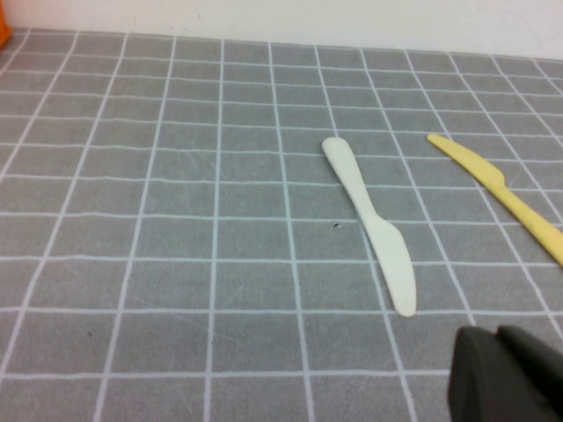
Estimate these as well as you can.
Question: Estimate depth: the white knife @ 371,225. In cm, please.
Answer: Depth: 36.1 centimetres.

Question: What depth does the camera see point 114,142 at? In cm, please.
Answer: It's roughly 40.6 centimetres from the lens.

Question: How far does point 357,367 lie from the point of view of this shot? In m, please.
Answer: 0.282 metres or so.

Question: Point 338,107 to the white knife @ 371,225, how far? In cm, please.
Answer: My estimate is 15.7 centimetres.

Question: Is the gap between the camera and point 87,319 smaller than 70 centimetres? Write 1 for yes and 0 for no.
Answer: 1

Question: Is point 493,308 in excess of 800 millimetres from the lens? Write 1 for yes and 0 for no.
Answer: 0

